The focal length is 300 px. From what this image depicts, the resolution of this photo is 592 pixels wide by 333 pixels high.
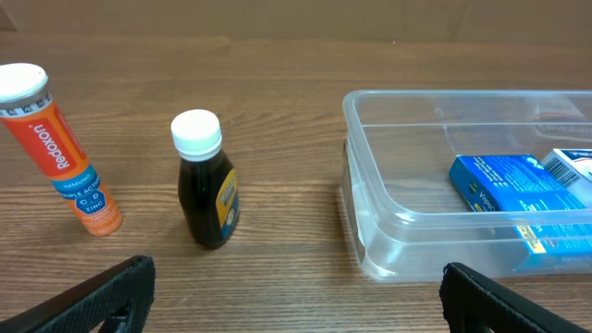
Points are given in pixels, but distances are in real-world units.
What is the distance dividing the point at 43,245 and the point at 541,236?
0.372 metres

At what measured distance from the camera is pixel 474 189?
279 mm

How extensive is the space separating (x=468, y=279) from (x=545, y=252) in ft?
0.591

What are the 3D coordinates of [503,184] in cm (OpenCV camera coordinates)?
(18.6, 1.5, 26.7)

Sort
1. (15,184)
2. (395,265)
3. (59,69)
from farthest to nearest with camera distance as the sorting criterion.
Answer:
(59,69)
(15,184)
(395,265)

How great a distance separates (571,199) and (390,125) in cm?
16.7

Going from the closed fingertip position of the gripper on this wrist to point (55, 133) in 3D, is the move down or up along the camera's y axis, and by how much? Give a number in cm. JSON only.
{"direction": "up", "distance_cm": 5.4}

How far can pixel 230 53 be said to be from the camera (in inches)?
20.18

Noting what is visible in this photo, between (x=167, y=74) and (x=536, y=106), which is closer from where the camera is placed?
(x=536, y=106)

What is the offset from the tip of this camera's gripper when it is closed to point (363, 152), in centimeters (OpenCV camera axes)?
(4.4, -4.3, 9.8)

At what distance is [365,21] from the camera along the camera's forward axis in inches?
22.19

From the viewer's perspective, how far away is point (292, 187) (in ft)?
0.990

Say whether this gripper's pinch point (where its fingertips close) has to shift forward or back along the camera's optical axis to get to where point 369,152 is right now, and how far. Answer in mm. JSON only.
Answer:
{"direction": "forward", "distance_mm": 98}

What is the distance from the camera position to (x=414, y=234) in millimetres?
181

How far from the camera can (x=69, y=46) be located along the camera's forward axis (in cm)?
50.5

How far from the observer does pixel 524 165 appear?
289 millimetres

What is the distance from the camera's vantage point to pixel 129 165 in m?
0.313

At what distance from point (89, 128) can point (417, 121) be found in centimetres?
36.3

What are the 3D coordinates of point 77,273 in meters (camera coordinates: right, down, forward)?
(-0.168, 0.081, 0.227)

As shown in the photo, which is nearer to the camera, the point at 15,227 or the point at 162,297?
the point at 162,297

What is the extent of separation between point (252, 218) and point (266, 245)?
0.102ft

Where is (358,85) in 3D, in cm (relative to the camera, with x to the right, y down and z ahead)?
(9.4, -12.4, 45.5)

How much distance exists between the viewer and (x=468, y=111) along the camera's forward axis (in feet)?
0.863

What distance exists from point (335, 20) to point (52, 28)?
520 millimetres

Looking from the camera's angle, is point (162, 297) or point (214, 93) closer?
point (162, 297)

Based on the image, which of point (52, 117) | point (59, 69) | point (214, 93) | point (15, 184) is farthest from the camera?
point (59, 69)

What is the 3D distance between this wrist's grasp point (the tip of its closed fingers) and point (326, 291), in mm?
148
